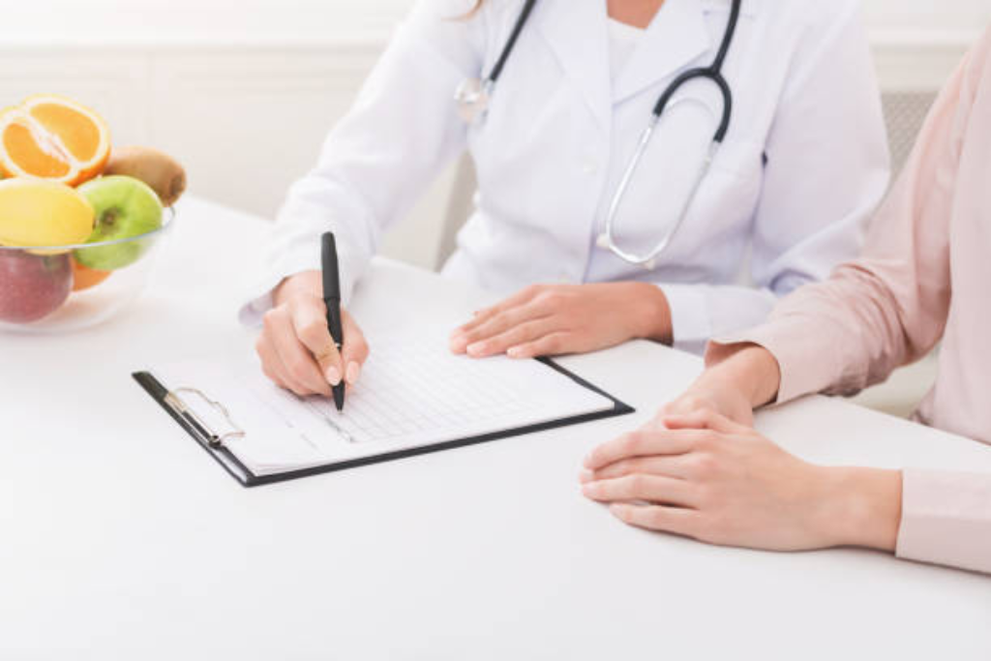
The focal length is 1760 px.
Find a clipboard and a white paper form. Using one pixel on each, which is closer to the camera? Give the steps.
Clipboard: pixel (246, 477), depth ≈ 111.1 cm
White paper form: pixel (383, 403), depth ≈ 122.4 cm
Compare the depths: 111.1 < 122.4
Closer to the camera: clipboard
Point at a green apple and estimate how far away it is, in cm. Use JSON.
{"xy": [119, 221], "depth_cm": 133.8}
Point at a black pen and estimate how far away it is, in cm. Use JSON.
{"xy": [333, 307], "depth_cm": 128.7}
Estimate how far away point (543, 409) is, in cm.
122.4
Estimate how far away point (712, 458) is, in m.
1.112
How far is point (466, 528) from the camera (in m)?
1.074
